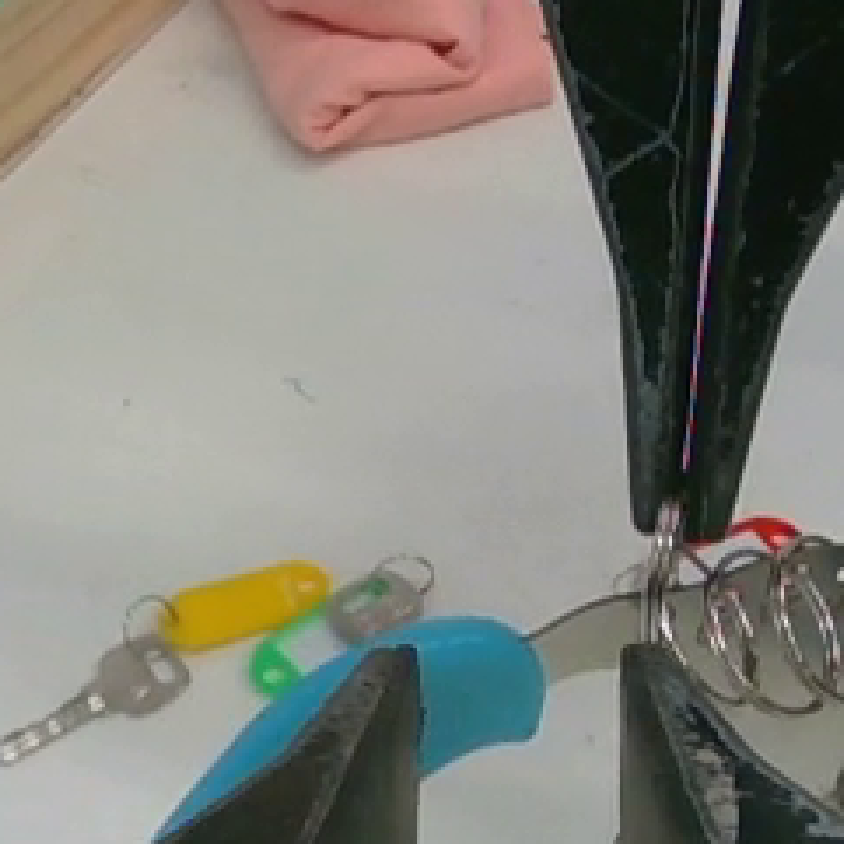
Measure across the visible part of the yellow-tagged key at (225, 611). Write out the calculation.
True size ≈ 4.8 cm
Edge pixels: (163, 629), (331, 582)
Apparent size = √((331 − 163)² + (629 − 582)²) = 174 px
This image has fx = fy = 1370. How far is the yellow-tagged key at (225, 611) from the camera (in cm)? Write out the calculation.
Depth = focal length × true size / apparent size = 1370 × 4.8 / 174 = 37.8 cm
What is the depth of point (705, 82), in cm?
12.8
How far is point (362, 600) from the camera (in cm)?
38.3
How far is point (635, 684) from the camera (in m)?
0.128
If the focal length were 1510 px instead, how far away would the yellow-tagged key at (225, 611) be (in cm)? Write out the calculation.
Depth = focal length × true size / apparent size = 1510 × 4.8 / 174 = 41.7 cm
